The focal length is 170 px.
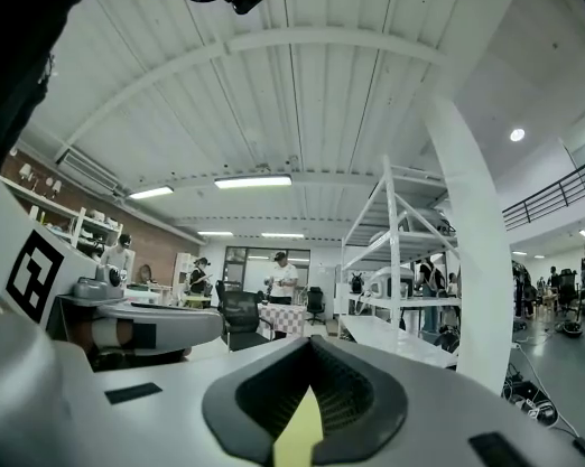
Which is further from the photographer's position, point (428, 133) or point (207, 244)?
point (207, 244)

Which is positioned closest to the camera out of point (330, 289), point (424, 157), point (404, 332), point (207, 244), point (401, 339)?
point (401, 339)

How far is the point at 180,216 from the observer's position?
470.4cm

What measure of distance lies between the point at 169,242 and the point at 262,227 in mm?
3218

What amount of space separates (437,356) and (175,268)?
644.3cm

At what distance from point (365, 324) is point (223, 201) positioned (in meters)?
3.649

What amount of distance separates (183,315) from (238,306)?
215.9cm

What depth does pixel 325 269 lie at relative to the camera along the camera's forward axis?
461.1cm

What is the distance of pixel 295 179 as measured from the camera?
259.9 centimetres

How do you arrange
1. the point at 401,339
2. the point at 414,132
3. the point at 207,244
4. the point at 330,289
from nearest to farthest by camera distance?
the point at 401,339 < the point at 414,132 < the point at 330,289 < the point at 207,244

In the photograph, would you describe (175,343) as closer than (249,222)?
Yes

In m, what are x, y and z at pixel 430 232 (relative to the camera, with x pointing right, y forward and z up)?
(0.908, 0.912, 0.028)

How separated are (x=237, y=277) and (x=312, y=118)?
4.169 m

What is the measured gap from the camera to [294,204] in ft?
12.042

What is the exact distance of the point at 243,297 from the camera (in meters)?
2.129

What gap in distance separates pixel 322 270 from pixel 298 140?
11.388ft

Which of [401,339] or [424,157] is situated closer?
[401,339]

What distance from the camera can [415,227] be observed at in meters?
0.978

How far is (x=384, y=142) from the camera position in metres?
1.843

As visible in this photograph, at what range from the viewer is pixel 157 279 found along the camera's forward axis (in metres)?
4.311

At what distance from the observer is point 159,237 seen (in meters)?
4.627

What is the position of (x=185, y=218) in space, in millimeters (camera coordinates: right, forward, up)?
(-3220, 4776, 487)

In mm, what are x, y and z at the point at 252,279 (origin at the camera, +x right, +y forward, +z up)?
(-1111, 4532, -1247)
